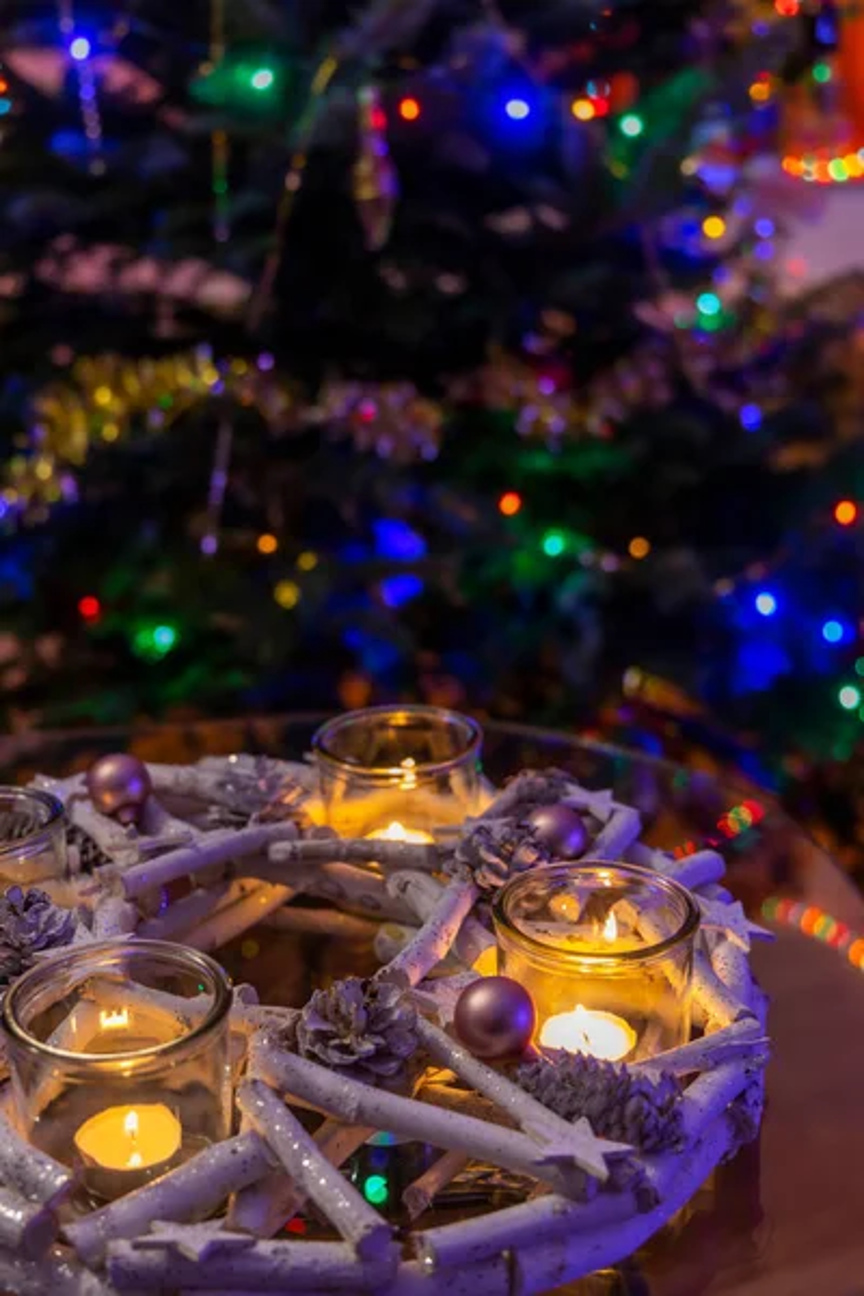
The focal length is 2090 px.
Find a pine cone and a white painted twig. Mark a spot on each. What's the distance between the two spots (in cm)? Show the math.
Pine cone: pixel (608, 1098), depth ≈ 69.6 cm
White painted twig: pixel (407, 1115), depth ≈ 69.8 cm
Gap in the image plane ≈ 6.7 cm
Depth gap = 69.8 − 69.6 = 0.2 cm
Straight-line distance = √(gap in the image plane² + depth gap²) = √(6.7² + 0.2²) = 6.7 cm
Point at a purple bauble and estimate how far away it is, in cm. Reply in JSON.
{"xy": [495, 1018], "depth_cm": 73.0}
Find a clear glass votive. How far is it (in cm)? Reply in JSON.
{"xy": [601, 955], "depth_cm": 75.3}
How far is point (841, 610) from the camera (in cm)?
177.7
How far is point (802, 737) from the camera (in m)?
1.79
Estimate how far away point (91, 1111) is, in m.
0.70
